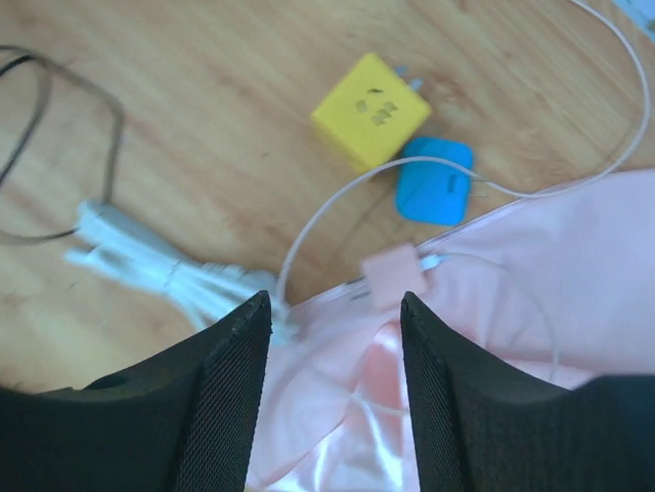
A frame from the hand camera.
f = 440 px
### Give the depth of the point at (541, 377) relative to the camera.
13.2 in, roughly.

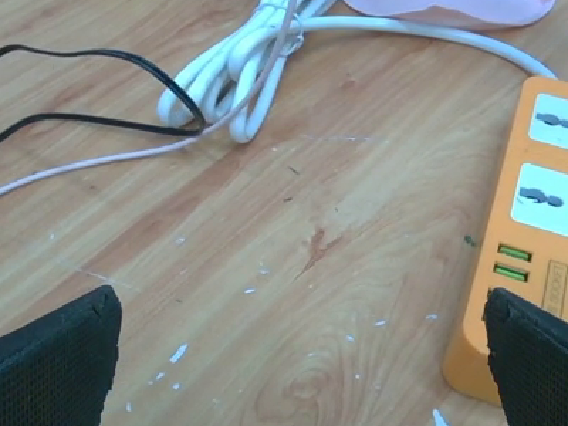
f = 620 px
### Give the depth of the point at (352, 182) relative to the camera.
11.4 in, roughly.

